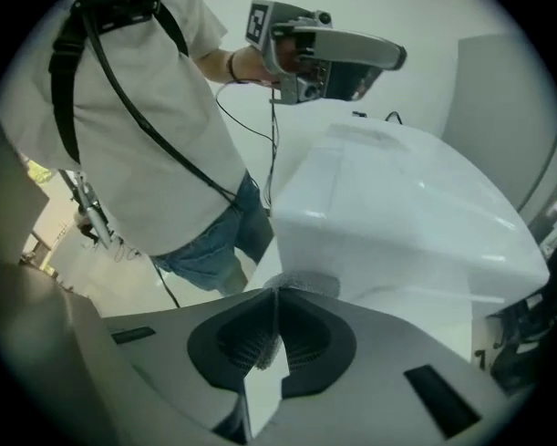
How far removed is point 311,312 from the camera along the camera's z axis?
7.9 centimetres

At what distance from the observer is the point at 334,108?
672 millimetres

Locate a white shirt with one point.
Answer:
(141, 105)

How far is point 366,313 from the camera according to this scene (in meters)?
0.075

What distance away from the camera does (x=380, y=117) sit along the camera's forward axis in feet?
1.909

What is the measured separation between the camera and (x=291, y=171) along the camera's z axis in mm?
1151

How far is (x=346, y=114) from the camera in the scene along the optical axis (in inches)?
26.07
